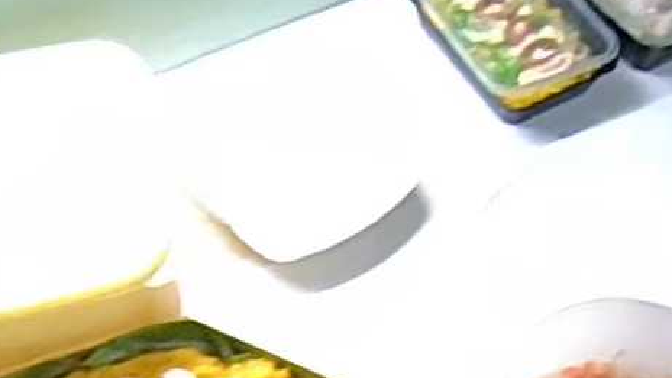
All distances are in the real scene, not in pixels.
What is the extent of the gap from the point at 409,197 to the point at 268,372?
0.602 ft

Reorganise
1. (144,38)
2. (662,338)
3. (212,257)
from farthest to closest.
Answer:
(144,38) > (212,257) > (662,338)

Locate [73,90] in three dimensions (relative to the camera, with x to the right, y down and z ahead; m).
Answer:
(-0.206, -0.077, 0.736)

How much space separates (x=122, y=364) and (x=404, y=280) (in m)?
0.217

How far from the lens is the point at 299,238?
0.707 m

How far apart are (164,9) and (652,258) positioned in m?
0.428

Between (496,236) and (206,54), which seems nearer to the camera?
(496,236)

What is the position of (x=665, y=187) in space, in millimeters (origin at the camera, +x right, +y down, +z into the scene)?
(259, -1, 755)

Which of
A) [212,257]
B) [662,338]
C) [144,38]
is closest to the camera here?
[662,338]

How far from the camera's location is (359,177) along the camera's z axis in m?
0.750

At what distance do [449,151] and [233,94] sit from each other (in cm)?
18.5

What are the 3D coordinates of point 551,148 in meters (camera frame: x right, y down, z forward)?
(0.176, -0.033, 0.781)

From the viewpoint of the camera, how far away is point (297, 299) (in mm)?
694

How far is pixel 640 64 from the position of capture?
80.7 centimetres

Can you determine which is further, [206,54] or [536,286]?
[206,54]

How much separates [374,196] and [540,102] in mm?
165

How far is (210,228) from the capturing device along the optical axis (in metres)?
0.704

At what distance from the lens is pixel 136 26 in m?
0.765

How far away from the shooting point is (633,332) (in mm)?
617

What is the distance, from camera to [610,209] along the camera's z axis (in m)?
0.748

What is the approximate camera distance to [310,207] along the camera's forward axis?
0.725 metres

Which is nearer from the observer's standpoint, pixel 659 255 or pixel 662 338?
pixel 662 338

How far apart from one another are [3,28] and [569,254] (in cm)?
46.0
